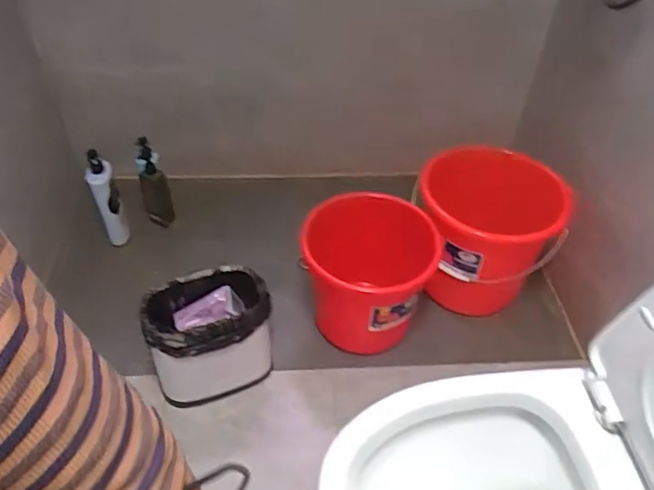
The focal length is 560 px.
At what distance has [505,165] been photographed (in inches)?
51.98

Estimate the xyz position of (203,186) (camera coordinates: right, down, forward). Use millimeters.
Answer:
(-394, -189, 1791)

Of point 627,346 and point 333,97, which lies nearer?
point 627,346

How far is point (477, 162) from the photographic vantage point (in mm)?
1345

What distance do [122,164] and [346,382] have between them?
92.6cm

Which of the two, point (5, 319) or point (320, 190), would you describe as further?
point (320, 190)

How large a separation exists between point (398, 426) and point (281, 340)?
717 millimetres

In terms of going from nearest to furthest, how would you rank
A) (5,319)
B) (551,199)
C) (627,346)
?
(5,319) → (627,346) → (551,199)

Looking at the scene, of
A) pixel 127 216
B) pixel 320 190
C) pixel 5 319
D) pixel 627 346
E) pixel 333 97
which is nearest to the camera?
pixel 5 319

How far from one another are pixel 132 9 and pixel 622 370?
1275mm

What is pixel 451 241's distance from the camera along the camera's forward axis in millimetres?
1308

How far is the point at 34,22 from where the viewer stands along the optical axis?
1.512 metres

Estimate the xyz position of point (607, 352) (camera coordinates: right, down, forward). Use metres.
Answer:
(0.444, 0.170, 0.886)

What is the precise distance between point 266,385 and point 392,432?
1.631 feet

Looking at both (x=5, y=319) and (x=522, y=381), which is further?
(x=522, y=381)

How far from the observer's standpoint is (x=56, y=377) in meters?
0.237

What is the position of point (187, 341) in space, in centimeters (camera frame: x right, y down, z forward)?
(-28.7, 19.9, 114.8)

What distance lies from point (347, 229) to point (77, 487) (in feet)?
3.922

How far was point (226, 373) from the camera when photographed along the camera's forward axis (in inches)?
51.99

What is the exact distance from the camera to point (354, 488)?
813 mm

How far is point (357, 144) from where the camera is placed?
176.0 cm

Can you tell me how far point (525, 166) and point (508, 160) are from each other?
4.5 centimetres

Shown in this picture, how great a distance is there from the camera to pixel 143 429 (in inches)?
11.24
